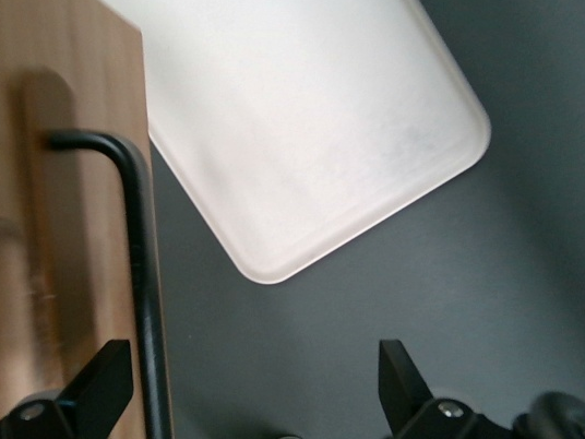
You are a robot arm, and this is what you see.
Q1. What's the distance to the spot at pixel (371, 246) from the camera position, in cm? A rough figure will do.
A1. 42 cm

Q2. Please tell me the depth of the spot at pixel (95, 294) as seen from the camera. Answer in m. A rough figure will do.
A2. 0.16 m

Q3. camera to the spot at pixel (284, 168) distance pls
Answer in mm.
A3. 407 mm

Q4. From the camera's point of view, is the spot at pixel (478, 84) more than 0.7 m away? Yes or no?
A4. No

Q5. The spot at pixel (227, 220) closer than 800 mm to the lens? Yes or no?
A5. Yes

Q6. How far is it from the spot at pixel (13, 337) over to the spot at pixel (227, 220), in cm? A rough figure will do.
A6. 30 cm

